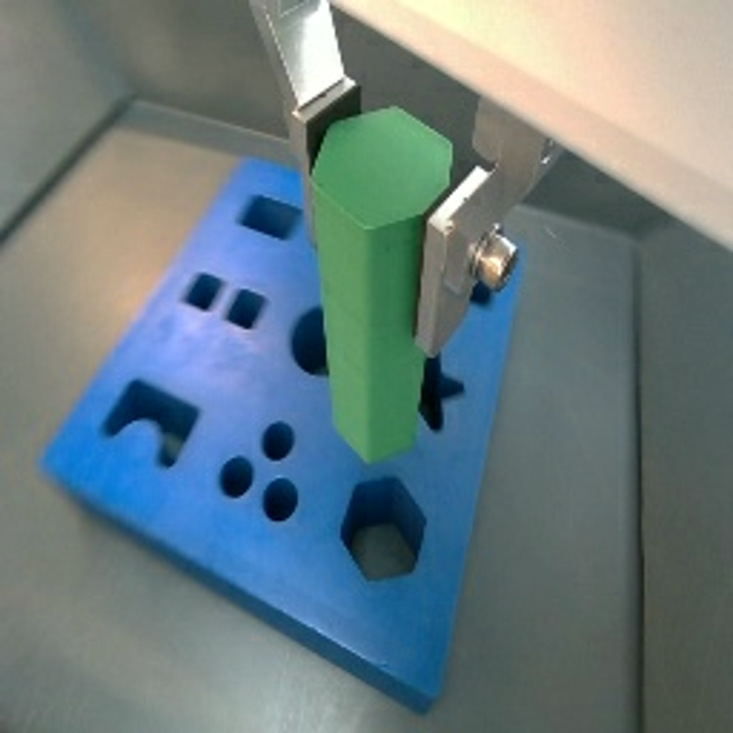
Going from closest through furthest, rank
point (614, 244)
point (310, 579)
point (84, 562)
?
point (310, 579) → point (84, 562) → point (614, 244)

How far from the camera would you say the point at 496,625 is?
0.824ft

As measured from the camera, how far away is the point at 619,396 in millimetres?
319

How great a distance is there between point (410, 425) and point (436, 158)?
80 mm

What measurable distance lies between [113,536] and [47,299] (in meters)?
0.18

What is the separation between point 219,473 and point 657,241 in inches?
14.43

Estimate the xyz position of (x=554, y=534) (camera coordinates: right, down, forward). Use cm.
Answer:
(12.1, 7.8, 27.4)

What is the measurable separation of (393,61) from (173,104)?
25.6cm

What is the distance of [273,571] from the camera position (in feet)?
0.71

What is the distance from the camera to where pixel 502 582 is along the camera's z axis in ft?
0.86

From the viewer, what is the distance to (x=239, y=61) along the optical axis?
431 millimetres

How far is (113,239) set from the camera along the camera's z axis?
39.6 cm

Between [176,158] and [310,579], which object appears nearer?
[310,579]

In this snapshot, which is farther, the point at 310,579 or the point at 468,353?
the point at 468,353

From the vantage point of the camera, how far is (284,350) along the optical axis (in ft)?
0.91

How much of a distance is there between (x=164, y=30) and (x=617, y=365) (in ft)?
1.54

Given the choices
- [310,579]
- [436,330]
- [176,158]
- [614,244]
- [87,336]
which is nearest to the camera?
[436,330]

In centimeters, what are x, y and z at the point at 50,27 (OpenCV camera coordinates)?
(-30.9, -25.5, 44.4)

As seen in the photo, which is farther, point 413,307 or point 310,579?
point 310,579

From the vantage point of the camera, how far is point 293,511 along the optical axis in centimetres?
25.4

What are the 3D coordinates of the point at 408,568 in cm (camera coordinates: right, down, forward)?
(2.9, 8.9, 26.3)

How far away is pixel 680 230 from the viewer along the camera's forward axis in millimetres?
347

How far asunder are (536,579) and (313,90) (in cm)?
23.7
